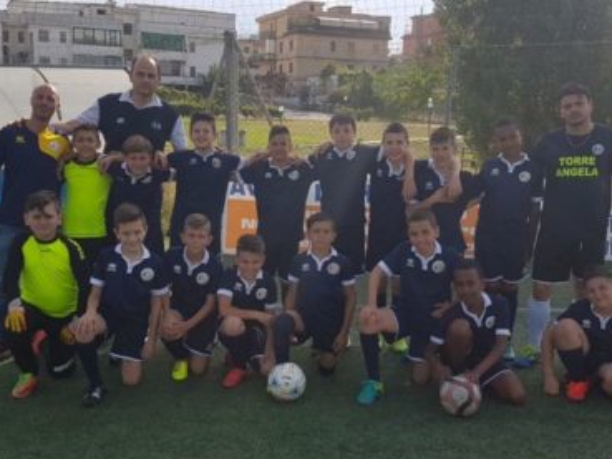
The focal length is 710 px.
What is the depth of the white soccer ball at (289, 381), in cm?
418.0
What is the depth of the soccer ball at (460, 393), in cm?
395.9
